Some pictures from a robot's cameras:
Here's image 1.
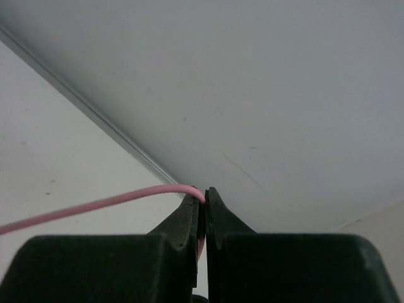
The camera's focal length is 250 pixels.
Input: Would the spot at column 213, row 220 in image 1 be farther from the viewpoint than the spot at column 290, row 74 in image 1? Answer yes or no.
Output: no
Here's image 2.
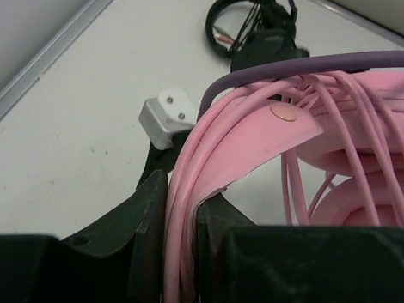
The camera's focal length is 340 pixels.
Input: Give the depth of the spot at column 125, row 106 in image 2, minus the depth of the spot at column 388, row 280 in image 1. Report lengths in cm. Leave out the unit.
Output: 61.0
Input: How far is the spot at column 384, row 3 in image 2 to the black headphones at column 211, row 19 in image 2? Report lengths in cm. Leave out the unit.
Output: 38.3
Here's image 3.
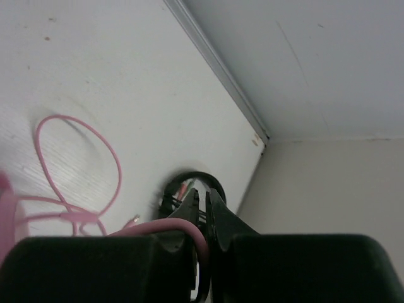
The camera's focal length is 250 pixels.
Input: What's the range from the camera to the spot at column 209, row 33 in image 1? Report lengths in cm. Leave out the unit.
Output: 50.3
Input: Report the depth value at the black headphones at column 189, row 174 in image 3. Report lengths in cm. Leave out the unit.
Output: 49.4
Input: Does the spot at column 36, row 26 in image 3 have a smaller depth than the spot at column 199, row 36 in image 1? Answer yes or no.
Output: yes
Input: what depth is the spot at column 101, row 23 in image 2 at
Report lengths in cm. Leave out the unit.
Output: 70.0
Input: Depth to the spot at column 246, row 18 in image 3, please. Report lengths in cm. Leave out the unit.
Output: 49.3
